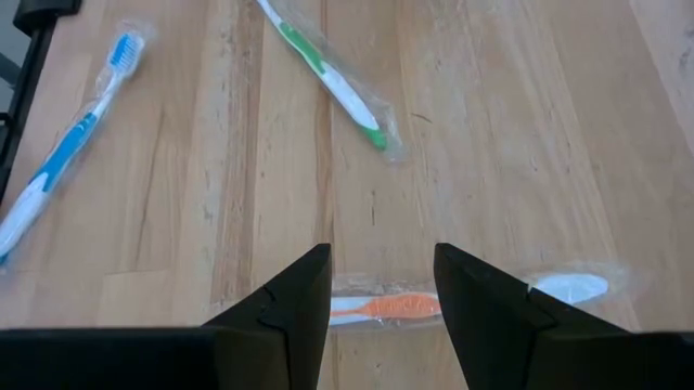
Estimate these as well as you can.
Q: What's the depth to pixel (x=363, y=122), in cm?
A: Approx. 20.7cm
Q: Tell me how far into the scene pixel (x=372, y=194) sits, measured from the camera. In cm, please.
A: Approx. 19.6cm
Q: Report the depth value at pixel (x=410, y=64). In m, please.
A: Approx. 0.221m
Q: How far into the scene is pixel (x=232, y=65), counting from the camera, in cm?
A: Approx. 24.3cm
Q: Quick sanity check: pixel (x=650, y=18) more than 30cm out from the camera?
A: No
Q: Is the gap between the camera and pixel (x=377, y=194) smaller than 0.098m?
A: No
